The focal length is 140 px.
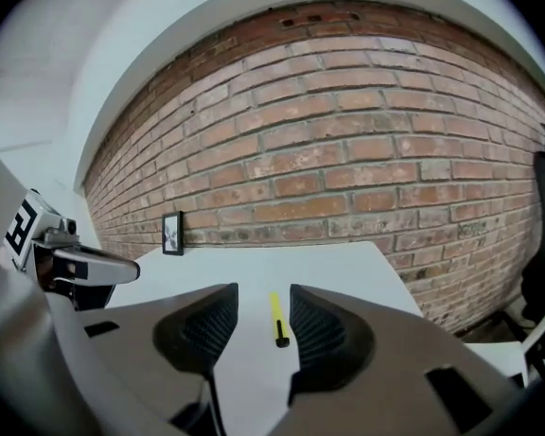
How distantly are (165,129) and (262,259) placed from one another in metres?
0.538

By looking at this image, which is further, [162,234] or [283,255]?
[162,234]

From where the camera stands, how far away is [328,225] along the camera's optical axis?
1.104 ft

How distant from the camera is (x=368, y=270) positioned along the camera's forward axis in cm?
22.8

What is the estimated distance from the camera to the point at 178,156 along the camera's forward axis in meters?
0.388

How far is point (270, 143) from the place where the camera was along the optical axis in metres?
0.316

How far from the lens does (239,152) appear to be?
1.114 feet

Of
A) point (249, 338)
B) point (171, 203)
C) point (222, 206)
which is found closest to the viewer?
point (249, 338)

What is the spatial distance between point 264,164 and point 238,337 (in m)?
0.342

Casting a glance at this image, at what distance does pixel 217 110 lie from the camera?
31.8 centimetres

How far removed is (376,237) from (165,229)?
26.35 inches

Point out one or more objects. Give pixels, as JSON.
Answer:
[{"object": "utility knife", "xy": [276, 320]}]

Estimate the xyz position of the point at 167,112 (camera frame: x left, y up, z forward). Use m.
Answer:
(0.360, 0.368, 0.352)

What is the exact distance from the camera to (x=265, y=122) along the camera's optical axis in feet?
0.994

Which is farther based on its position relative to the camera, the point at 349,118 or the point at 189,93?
the point at 189,93

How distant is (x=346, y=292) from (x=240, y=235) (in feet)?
0.997

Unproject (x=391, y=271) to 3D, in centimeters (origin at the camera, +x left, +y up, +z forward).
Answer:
(-21.0, -9.5, 20.4)

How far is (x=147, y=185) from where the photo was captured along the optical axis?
0.464 meters
